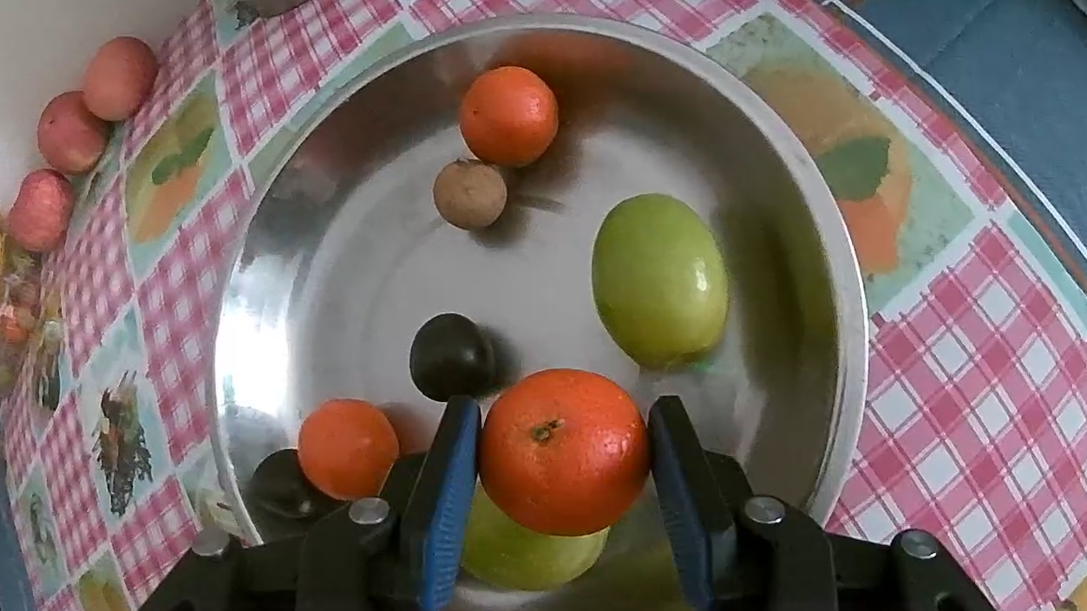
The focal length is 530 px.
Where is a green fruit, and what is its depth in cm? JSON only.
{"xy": [528, 549], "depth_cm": 13.1}
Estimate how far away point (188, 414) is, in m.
0.23
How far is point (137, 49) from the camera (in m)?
0.31
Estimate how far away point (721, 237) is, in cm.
16.6
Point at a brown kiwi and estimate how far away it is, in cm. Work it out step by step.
Pixel: (470, 195)
Opposite edges: (434, 182), (505, 208)
Span in the image = sqrt((505 - 434)^2 + (208 - 182)^2) = 76 px
Physical span ≈ 2.7 cm
Distance = focal length * physical span / span in the image = 530 * 2.7 / 76 = 18.8 cm
